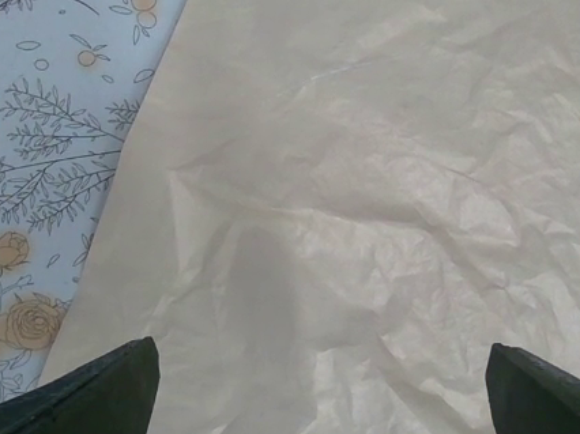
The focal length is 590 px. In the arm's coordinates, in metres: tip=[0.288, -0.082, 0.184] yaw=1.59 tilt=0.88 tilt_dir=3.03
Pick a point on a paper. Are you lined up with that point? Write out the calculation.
Paper: at (550, 154)
Where the gripper would land if lowered vertically: (274, 321)
Gap right in the picture ≈ 0.159 m
Gap up in the picture ≈ 0.096 m
Picture right, in the arm's axes = (cos(yaw), sin(yaw)) = (cos(1.59), sin(1.59)) = (-0.019, 1.000)
Picture up, in the arm's axes = (-sin(yaw), cos(yaw)) = (-1.000, -0.019)
Move = gap right × picture right + gap up × picture up = 0.159 × (-0.019, 1.000) + 0.096 × (-1.000, -0.019) = (-0.099, 0.157) m
New position = tip + move = (0.288, -0.082) + (-0.099, 0.157) = (0.189, 0.075) m
Length of the move = √((-0.099)² + 0.157²) = 0.186 m
Lined up (within 0.02 m)? 0.186 ≥ 0.02, so no
